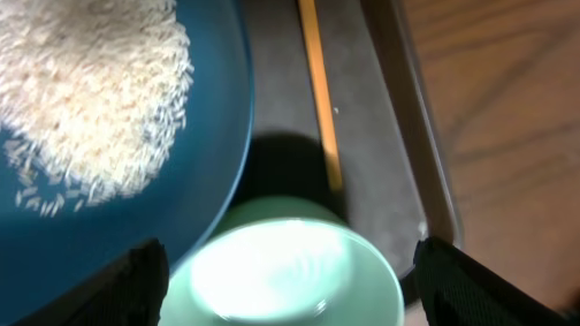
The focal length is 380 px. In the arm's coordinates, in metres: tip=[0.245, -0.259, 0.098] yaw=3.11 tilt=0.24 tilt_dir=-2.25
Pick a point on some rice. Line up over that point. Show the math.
Rice: at (60, 53)
Spot straight below the gripper: (258, 137)
Offset right in the image ≈ -0.088 m
Offset up in the image ≈ 0.044 m
Image right, in the arm's axes = (cos(yaw), sin(yaw)) = (cos(3.11), sin(3.11)) = (-1.000, 0.032)
Image up, in the arm's axes = (-sin(yaw), cos(yaw)) = (-0.032, -1.000)
Move = offset right * image right + offset up * image up = -0.088 * (-1.000, 0.032) + 0.044 * (-0.032, -1.000) = (0.087, -0.047) m
Target = tip + move = (0.245, -0.259) + (0.087, -0.047) = (0.332, -0.306) m
Length of the move = sqrt(0.087^2 + (-0.047)^2) = 0.099 m
Lined up already (within 0.02 m)? 0.099 >= 0.02, so no
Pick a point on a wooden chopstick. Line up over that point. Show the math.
Wooden chopstick: at (328, 146)
Spot straight below the gripper: (258, 137)
Offset right in the image ≈ 0.037 m
Offset up in the image ≈ -0.006 m
Image right, in the arm's axes = (cos(yaw), sin(yaw)) = (cos(3.11), sin(3.11)) = (-1.000, 0.032)
Image up, in the arm's axes = (-sin(yaw), cos(yaw)) = (-0.032, -1.000)
Move = offset right * image right + offset up * image up = 0.037 * (-1.000, 0.032) + (-0.006) * (-0.032, -1.000) = (-0.037, 0.007) m
Target = tip + move = (0.245, -0.259) + (-0.037, 0.007) = (0.208, -0.252) m
Length of the move = sqrt((-0.037)^2 + 0.007^2) = 0.038 m
Lined up already (within 0.02 m)? 0.038 >= 0.02, so no
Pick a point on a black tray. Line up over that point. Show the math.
Black tray: at (395, 201)
Spot straight below the gripper: (258, 137)
Offset right in the image ≈ 0.079 m
Offset up in the image ≈ -0.042 m
Image right, in the arm's axes = (cos(yaw), sin(yaw)) = (cos(3.11), sin(3.11)) = (-1.000, 0.032)
Image up, in the arm's axes = (-sin(yaw), cos(yaw)) = (-0.032, -1.000)
Move = offset right * image right + offset up * image up = 0.079 * (-1.000, 0.032) + (-0.042) * (-0.032, -1.000) = (-0.078, 0.045) m
Target = tip + move = (0.245, -0.259) + (-0.078, 0.045) = (0.167, -0.214) m
Length of the move = sqrt((-0.078)^2 + 0.045^2) = 0.090 m
Lined up already (within 0.02 m)? 0.090 >= 0.02, so no
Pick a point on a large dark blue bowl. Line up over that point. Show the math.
Large dark blue bowl: at (4, 257)
Spot straight below the gripper: (258, 137)
Offset right in the image ≈ -0.125 m
Offset up in the image ≈ -0.052 m
Image right, in the arm's axes = (cos(yaw), sin(yaw)) = (cos(3.11), sin(3.11)) = (-1.000, 0.032)
Image up, in the arm's axes = (-sin(yaw), cos(yaw)) = (-0.032, -1.000)
Move = offset right * image right + offset up * image up = -0.125 * (-1.000, 0.032) + (-0.052) * (-0.032, -1.000) = (0.127, 0.048) m
Target = tip + move = (0.245, -0.259) + (0.127, 0.048) = (0.372, -0.211) m
Length of the move = sqrt(0.127^2 + 0.048^2) = 0.136 m
Lined up already (within 0.02 m)? 0.136 >= 0.02, so no
